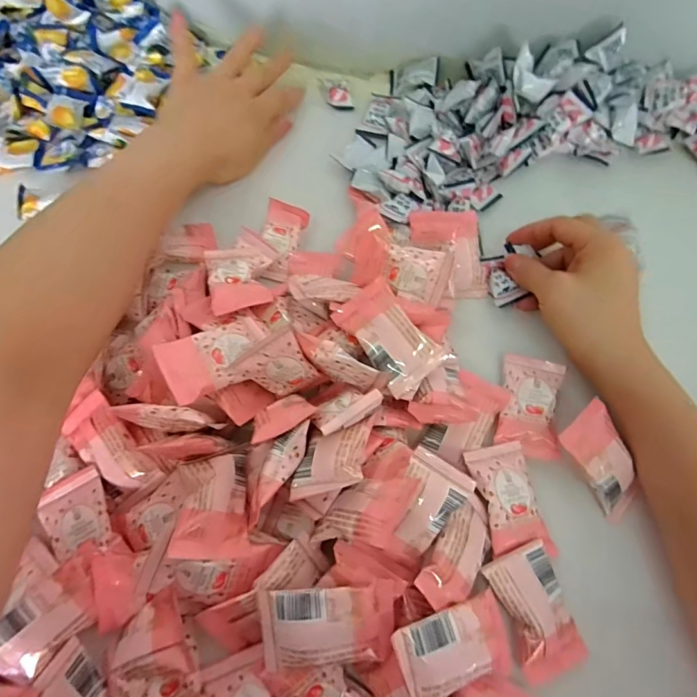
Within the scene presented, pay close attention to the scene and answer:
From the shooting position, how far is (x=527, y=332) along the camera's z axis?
0.336 metres

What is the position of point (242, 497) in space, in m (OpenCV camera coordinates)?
(-0.060, 0.084, 0.255)

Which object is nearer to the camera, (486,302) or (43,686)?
(43,686)

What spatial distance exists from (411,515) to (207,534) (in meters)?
0.108

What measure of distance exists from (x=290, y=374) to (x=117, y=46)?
389mm

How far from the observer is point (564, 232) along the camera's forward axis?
0.316 meters

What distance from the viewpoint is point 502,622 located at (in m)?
0.242

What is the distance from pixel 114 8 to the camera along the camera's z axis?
1.485 feet

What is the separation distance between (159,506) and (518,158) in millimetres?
383

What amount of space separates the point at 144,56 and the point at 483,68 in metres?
0.318

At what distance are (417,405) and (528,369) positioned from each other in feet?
0.304

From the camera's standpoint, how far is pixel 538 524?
273 mm

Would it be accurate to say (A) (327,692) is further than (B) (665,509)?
No

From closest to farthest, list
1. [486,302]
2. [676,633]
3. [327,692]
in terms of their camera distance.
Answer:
[327,692]
[676,633]
[486,302]

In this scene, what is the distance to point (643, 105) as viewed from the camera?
0.400m

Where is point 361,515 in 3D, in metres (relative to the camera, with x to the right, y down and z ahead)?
(0.006, 0.085, 0.229)

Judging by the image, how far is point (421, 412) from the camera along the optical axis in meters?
0.278

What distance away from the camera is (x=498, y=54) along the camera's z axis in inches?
15.71

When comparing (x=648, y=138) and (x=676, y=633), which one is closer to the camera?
(x=676, y=633)

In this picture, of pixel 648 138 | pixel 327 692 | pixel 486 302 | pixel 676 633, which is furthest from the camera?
pixel 648 138

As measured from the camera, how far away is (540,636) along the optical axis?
24.1cm

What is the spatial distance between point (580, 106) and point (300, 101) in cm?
24.8

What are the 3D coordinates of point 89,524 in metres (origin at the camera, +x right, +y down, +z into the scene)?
(-0.150, 0.102, 0.261)
